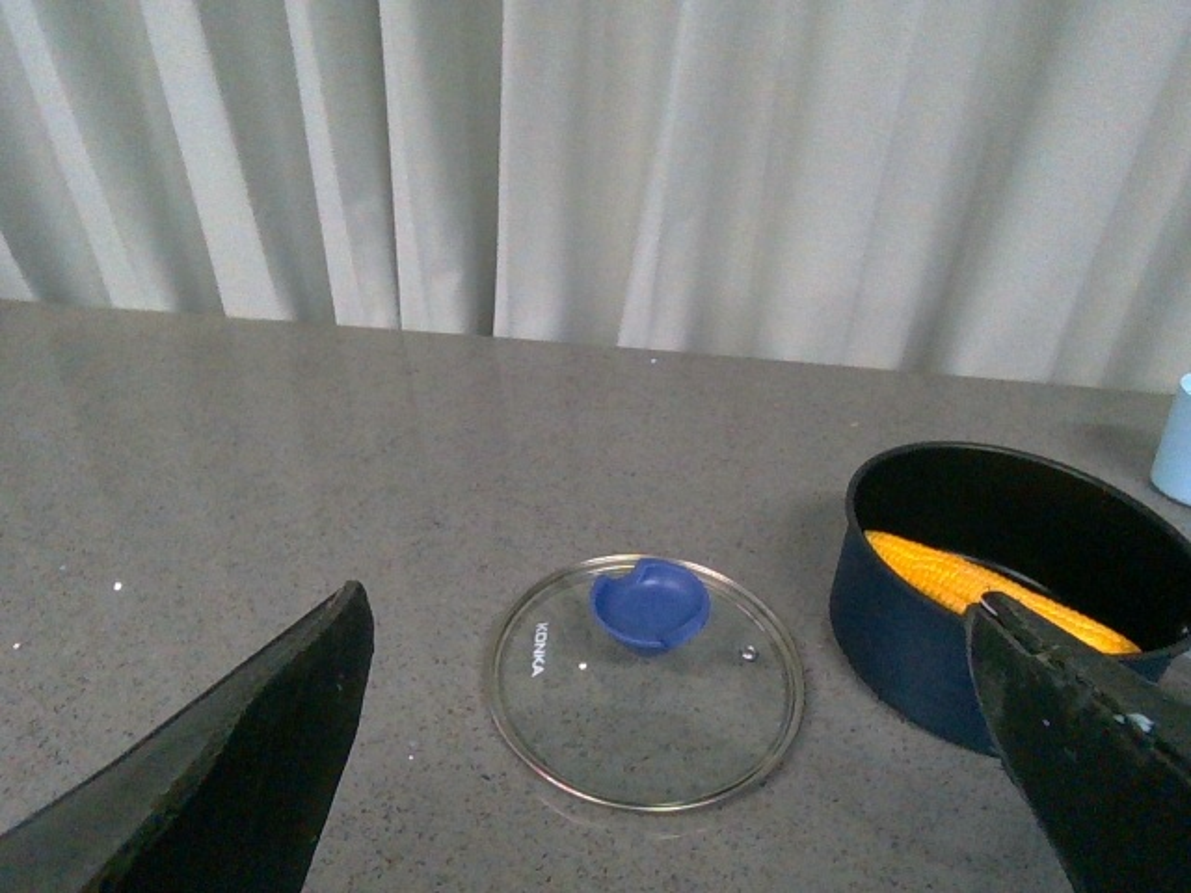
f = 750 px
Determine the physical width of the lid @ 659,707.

Approx. 16.6 cm.

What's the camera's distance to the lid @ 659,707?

Approx. 38.1 cm.

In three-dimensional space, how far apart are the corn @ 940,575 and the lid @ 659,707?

Approx. 16.0 cm.

